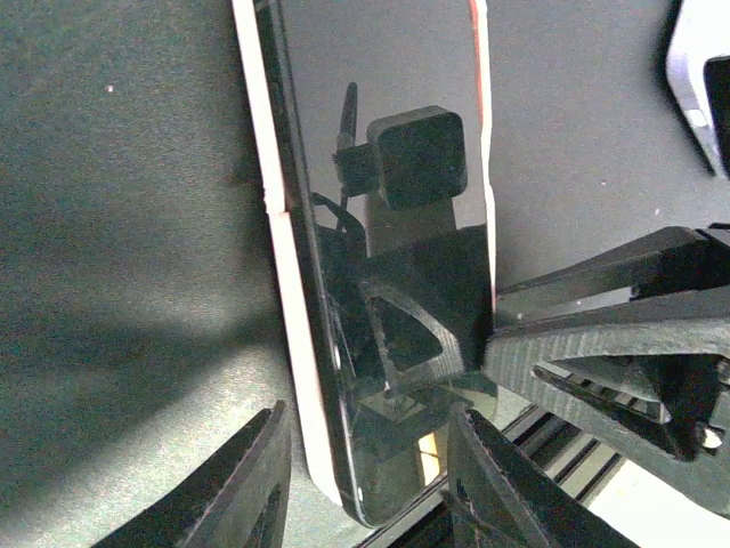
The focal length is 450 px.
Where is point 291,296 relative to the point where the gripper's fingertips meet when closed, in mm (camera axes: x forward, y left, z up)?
(17, 19, 28)

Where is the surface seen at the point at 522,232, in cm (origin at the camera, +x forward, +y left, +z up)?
(18.4, -6.4, 1.9)

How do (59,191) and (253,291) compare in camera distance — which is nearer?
(59,191)

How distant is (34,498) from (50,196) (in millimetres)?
61

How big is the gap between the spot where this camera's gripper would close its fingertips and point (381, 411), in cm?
2.9

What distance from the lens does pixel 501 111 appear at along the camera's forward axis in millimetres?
163

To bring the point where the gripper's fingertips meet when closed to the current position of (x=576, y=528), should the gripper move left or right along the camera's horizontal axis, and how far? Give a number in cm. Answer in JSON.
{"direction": "right", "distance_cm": 2.4}

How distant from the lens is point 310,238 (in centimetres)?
10.3

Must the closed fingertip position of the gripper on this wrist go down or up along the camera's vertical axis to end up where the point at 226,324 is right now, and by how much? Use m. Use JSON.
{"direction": "up", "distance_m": 0.021}

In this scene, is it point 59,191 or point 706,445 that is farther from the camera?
point 706,445

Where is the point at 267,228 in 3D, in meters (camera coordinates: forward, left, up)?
(0.114, 0.025, 0.012)

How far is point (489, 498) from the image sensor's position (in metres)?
0.066

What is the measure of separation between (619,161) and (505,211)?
0.327 ft

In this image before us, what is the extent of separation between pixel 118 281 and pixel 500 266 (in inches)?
5.32

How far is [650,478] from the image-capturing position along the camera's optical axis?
1.110 feet

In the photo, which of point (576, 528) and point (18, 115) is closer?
point (576, 528)

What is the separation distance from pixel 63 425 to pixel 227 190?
0.200ft

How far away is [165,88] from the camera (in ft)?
0.308

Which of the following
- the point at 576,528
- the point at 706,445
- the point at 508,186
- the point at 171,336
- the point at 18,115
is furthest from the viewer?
the point at 508,186

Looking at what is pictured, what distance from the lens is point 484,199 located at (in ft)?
0.481

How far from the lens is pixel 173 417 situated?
10.6cm

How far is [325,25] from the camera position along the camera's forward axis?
0.322 feet

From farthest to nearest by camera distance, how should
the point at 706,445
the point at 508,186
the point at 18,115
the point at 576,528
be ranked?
the point at 508,186, the point at 706,445, the point at 18,115, the point at 576,528

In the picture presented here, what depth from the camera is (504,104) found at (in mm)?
164

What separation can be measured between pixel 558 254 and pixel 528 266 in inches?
0.95

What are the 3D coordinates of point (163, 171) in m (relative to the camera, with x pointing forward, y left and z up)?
(0.096, 0.044, 0.023)

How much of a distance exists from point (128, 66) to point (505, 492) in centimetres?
10.1
